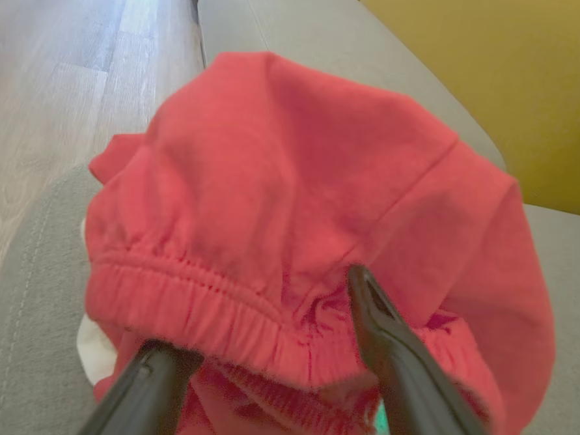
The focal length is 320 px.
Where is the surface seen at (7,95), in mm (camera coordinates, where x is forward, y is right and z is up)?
(723, -660, 286)

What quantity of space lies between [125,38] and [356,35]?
80.3 cm

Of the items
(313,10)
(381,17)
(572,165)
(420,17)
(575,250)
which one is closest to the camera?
(575,250)

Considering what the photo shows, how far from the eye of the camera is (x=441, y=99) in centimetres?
71.8

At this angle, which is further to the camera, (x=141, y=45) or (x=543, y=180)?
(x=141, y=45)

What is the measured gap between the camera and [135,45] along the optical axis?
1.075m

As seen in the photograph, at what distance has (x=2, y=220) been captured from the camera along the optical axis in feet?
1.761

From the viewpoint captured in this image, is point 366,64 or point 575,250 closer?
point 575,250

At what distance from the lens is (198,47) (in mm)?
1231

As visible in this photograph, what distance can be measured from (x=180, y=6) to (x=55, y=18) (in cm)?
59.0

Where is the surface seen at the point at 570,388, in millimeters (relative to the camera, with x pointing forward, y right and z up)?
(260, 228, -139)

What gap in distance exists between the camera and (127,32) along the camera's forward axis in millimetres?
1113

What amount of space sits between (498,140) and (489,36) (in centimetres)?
27.5

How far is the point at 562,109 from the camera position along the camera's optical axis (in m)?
0.642

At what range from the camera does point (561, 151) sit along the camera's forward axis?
0.640m

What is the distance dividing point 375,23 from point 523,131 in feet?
1.745

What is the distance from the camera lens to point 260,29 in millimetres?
636

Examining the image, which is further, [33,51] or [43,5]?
[43,5]

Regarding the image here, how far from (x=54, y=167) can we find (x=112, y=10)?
0.874 m

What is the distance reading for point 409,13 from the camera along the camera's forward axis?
1.045 meters

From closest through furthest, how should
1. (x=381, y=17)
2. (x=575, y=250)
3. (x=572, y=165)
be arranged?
(x=575, y=250)
(x=572, y=165)
(x=381, y=17)

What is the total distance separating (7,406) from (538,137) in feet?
2.845

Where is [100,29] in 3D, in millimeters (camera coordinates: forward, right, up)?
(1065, -638, 633)
